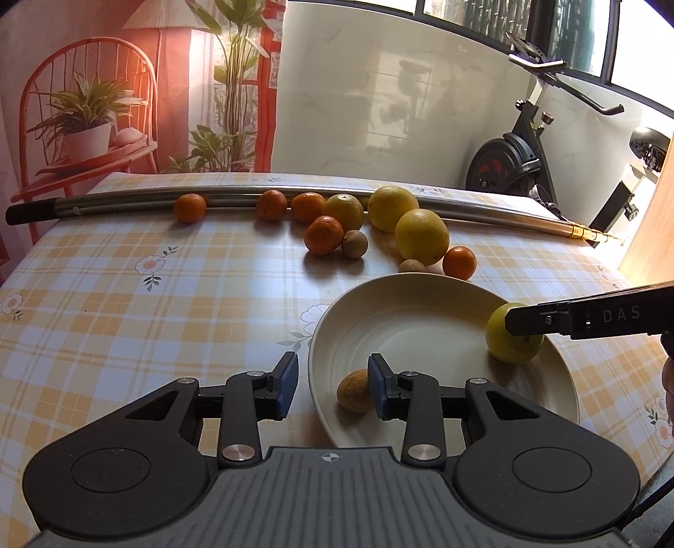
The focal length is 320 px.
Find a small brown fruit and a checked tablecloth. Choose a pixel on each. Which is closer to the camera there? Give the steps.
Small brown fruit: pixel (355, 396), depth ≈ 16.7 cm
Checked tablecloth: pixel (127, 304), depth ≈ 22.4 cm
Comparison: 16.7 < 22.4
Closer to the camera: small brown fruit
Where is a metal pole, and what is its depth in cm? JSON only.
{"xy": [127, 202], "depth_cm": 33.2}
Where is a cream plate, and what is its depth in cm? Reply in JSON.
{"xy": [560, 375], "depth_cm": 18.8}
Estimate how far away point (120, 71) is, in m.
0.537
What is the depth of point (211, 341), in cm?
21.2
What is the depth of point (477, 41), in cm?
107.1
